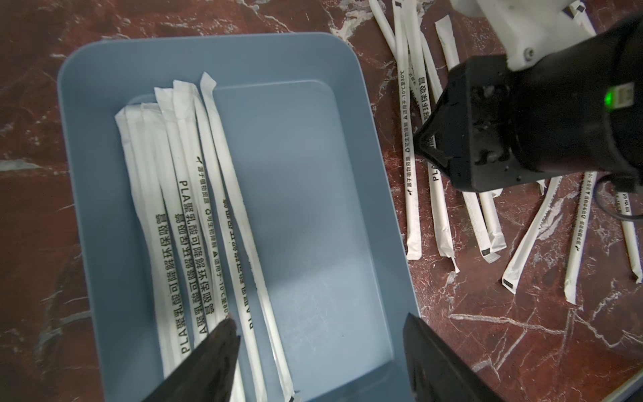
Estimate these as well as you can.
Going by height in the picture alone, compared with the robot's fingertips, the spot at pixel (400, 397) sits lower.
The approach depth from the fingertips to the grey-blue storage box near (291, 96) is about 15 cm.
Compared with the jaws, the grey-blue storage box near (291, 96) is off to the left.
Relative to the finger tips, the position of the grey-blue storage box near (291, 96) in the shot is higher.
